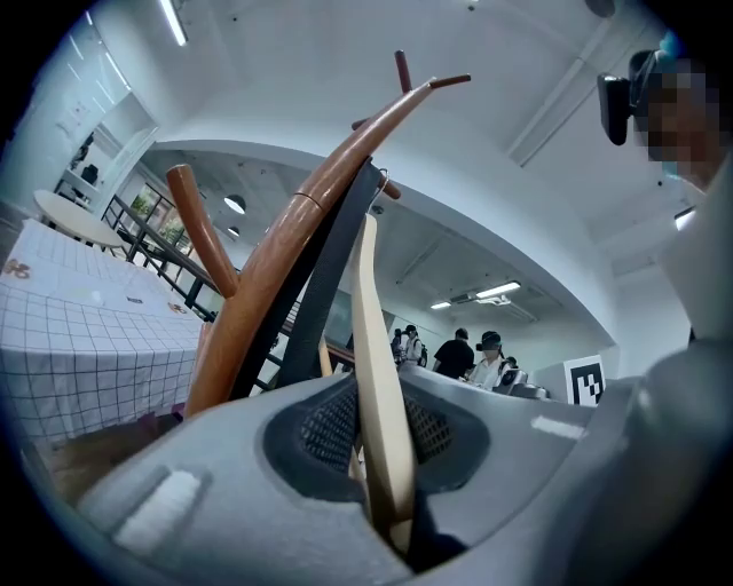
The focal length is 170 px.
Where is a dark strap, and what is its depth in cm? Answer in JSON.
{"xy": [301, 350], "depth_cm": 11.7}
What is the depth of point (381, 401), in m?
0.064
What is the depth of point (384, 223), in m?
3.353
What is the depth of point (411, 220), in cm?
298.4
